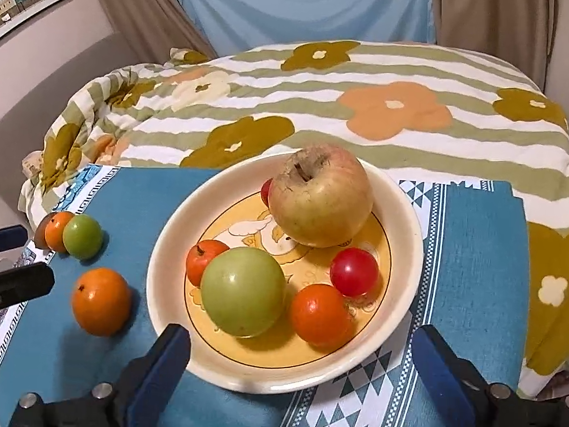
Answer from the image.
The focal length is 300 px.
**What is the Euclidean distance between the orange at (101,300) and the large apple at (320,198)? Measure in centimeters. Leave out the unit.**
18.5

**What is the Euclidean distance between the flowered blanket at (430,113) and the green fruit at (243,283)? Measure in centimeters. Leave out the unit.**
65.2

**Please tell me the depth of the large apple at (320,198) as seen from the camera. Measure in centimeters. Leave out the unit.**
17.5

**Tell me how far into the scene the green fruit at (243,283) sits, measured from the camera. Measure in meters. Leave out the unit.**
0.160

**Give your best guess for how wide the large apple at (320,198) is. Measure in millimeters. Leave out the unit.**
65

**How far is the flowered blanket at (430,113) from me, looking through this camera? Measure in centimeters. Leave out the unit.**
60.1

